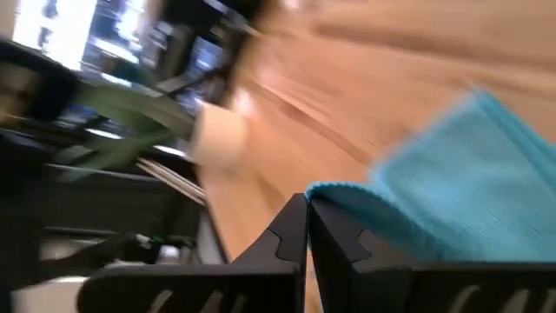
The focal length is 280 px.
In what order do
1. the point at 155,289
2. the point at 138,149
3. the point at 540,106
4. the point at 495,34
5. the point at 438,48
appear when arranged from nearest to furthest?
1. the point at 155,289
2. the point at 540,106
3. the point at 495,34
4. the point at 438,48
5. the point at 138,149

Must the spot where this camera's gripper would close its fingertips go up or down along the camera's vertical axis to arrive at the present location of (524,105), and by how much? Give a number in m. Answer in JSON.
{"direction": "up", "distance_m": 0.048}

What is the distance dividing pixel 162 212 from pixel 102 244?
145 mm

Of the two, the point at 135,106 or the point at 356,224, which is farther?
the point at 135,106

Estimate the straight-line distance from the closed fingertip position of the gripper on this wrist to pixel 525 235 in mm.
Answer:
121

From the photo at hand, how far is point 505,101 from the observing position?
164 mm

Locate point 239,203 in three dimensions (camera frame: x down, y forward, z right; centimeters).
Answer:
(6.5, 40.5, -6.1)

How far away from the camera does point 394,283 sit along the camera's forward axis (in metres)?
0.041

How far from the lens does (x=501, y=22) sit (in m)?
0.176

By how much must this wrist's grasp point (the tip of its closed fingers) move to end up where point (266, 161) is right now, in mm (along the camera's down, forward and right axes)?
(-14, 263, -31)

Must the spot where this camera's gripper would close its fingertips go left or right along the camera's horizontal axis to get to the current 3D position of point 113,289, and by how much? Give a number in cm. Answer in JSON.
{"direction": "left", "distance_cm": 3.2}

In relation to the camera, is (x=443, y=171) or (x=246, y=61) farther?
(x=246, y=61)

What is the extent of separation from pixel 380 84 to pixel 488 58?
82mm

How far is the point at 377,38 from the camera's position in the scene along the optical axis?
0.855ft

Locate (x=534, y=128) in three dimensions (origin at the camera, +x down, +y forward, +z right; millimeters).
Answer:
(-16, 150, 136)

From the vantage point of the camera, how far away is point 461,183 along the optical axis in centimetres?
17.2

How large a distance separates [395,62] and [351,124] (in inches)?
2.53

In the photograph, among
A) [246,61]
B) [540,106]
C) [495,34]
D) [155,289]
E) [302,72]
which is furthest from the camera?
[246,61]

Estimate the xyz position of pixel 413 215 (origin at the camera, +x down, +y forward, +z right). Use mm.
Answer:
(39, 189, 89)

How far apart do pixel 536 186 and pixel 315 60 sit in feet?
0.814

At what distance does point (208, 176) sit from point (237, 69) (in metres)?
0.213

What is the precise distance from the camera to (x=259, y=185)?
372 millimetres

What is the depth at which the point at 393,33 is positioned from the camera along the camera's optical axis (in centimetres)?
24.7

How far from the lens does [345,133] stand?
0.265m

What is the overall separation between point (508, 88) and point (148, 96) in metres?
0.369

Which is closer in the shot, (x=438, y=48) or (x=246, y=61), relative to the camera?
(x=438, y=48)

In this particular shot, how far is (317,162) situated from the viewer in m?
0.288
